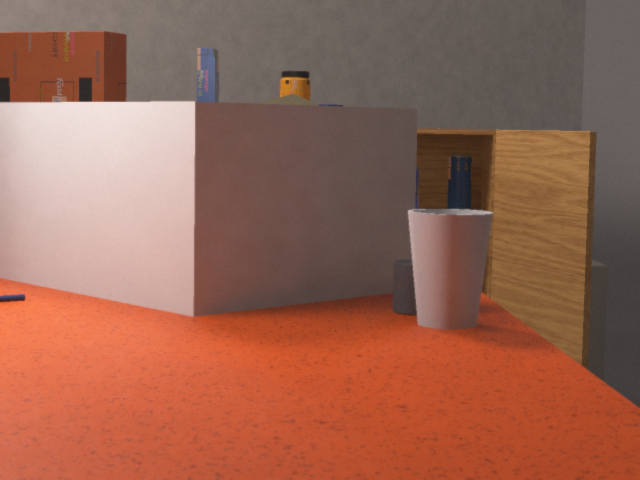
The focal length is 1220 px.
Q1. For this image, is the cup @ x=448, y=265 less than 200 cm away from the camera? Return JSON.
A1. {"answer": true}

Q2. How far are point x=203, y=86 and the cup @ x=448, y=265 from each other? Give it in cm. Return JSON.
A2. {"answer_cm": 188.3}

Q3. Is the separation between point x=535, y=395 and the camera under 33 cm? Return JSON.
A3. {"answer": false}

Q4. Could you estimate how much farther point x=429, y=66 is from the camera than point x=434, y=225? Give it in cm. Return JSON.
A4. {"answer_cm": 470.1}

